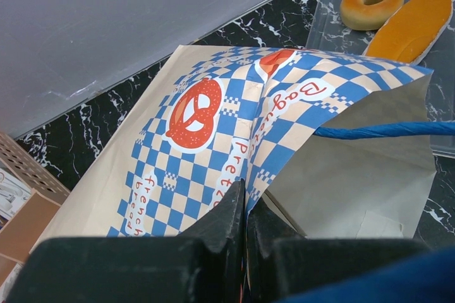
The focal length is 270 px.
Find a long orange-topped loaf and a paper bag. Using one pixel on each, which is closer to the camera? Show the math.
Long orange-topped loaf: at (404, 39), depth ≈ 38.5 cm
Paper bag: at (236, 103), depth ≈ 16.9 cm
Comparison: 16.9 < 38.5
Closer to the camera: paper bag
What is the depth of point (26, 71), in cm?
45.3
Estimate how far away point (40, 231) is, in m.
0.376
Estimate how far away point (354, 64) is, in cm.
14.1
